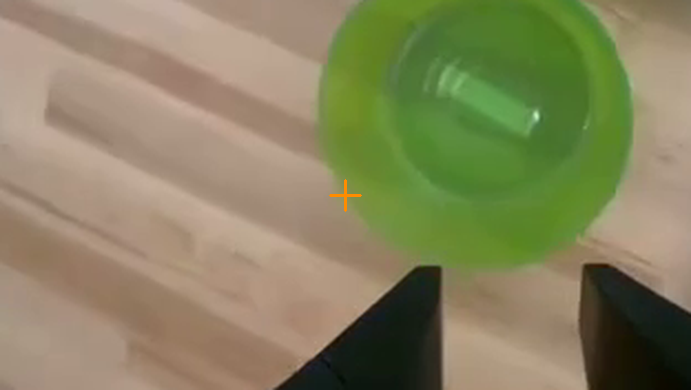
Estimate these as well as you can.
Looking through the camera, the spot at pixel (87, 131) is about 0.39 m away.
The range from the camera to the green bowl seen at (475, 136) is 0.31 m.
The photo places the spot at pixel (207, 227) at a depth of 0.39 m.
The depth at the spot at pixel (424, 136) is 0.32 m.
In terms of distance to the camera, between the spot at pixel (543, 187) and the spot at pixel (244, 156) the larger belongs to the spot at pixel (244, 156).
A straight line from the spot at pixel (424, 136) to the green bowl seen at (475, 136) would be 0.02 m long.
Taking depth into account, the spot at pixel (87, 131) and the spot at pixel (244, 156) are 0.09 m apart.
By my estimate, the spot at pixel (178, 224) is 0.39 m from the camera.
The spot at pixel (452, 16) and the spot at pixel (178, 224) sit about 0.18 m from each other.
